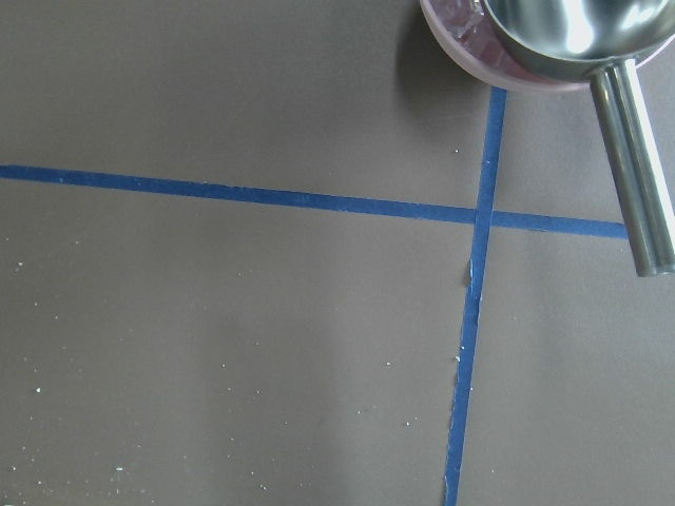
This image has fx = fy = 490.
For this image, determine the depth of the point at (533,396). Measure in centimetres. 32.3 centimetres
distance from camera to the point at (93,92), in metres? 0.331 metres
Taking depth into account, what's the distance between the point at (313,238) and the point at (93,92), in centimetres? 18.0 centimetres
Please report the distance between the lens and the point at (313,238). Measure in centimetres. 32.7 centimetres
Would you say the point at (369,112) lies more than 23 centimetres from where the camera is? yes
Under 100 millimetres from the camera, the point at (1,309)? no
